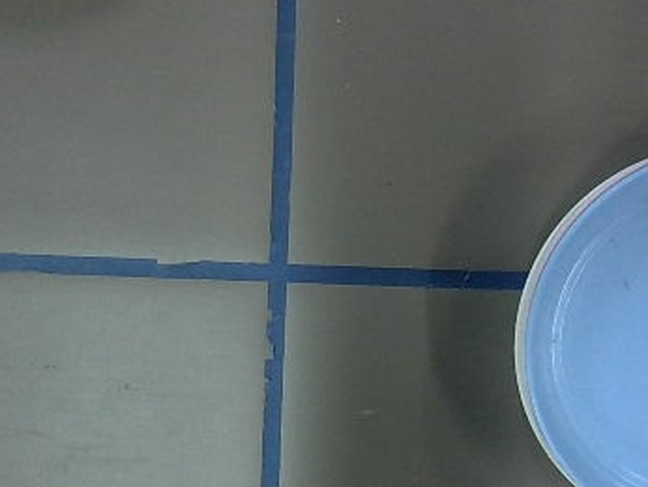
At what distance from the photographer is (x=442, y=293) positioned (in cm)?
46.4

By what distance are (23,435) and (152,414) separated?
7.1 centimetres

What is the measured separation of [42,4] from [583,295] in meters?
0.316

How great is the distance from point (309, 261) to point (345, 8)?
0.429 feet

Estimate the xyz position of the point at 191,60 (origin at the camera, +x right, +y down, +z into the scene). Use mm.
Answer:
(-68, -93, 458)

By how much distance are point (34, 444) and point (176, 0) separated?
0.246 m

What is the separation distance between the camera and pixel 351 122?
1.510 ft

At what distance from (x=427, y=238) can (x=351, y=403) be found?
98 mm

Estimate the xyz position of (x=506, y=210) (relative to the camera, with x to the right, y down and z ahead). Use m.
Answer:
(0.097, -0.017, 0.463)

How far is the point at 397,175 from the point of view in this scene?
462 mm

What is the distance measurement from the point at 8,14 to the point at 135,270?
144 mm

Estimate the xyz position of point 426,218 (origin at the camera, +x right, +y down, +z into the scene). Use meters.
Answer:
(0.054, -0.013, 0.463)

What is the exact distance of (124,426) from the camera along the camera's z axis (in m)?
0.464

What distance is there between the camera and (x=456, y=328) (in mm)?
465

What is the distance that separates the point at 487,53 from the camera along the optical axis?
1.510 feet

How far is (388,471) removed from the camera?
1.533 feet

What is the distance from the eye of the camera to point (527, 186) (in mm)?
463

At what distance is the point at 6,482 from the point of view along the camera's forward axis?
0.464 meters
